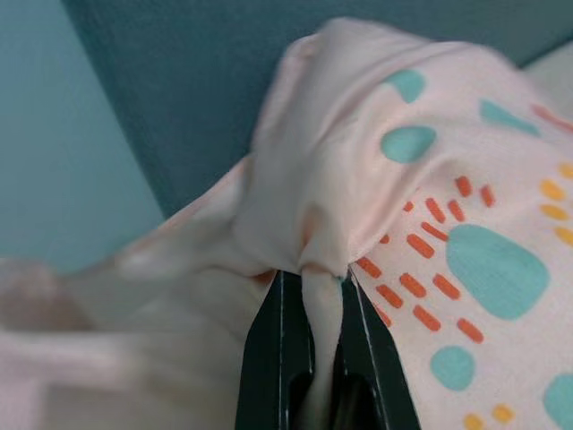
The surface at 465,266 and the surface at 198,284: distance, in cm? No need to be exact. Around 9 cm
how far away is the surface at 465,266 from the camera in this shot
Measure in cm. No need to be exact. Around 10 cm
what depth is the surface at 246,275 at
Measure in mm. Around 118 mm
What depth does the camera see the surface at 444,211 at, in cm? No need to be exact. Around 11 cm
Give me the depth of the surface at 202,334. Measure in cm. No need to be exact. Around 11 cm
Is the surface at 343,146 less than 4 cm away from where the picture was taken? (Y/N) N
